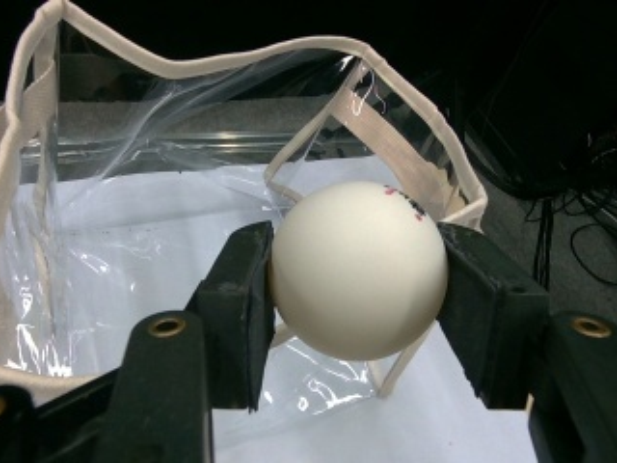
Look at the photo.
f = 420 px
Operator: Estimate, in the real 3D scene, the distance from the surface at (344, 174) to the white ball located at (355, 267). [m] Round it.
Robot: 0.41 m.
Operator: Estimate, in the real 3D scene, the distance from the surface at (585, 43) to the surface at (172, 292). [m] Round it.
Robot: 1.36 m.
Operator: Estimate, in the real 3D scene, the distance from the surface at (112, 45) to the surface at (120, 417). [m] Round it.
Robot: 0.23 m.
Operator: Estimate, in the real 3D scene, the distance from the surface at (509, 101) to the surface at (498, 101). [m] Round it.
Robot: 0.04 m.
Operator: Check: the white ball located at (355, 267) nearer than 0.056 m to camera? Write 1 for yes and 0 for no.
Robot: 0
